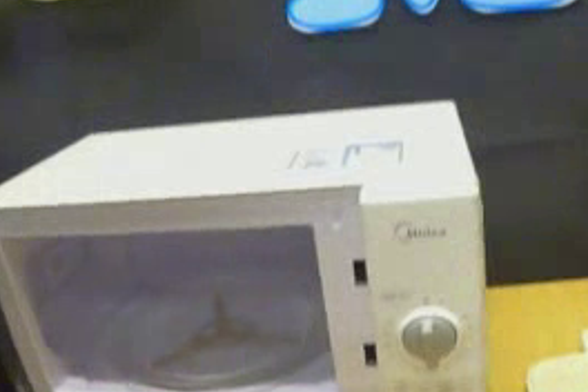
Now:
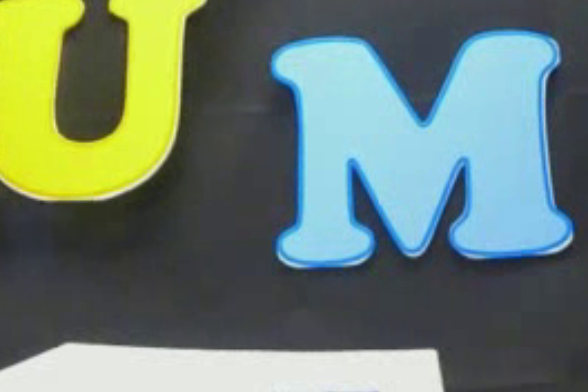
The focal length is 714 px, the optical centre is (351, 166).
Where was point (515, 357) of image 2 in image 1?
[532, 112]
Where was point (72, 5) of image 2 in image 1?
out of view
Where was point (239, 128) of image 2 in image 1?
out of view
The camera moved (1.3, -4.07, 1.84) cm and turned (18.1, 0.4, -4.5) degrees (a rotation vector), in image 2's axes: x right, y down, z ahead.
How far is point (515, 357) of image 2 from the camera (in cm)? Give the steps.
Match in image 1: (532, 112)
Lens distortion: too large to triangulate
Estimated depth: about 78.3 cm
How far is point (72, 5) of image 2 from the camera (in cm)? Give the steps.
Match in image 1: out of view, so can't triangulate
Estimated depth: about 87.0 cm
